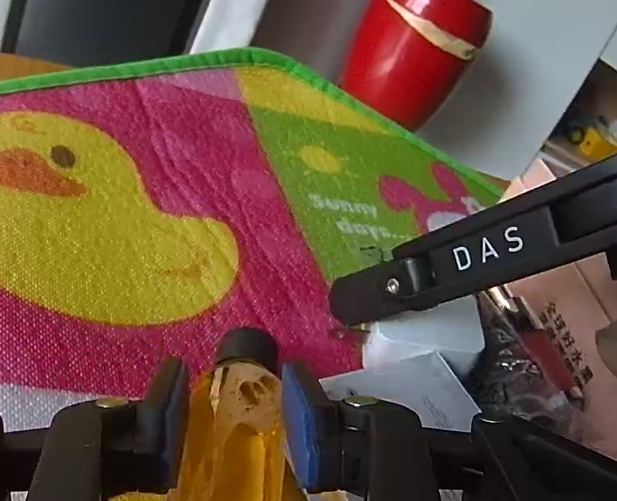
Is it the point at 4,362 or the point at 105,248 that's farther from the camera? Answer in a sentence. Of the point at 4,362 and the point at 105,248, the one farther from the camera is the point at 105,248.
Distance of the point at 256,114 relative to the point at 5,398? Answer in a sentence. Measured point to point, the point at 5,398 and the point at 256,114 are 241 mm apart.
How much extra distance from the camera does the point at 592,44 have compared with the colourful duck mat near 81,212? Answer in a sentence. Behind the colourful duck mat near 81,212, at a greater camera distance, sits the point at 592,44, by 1340 mm.
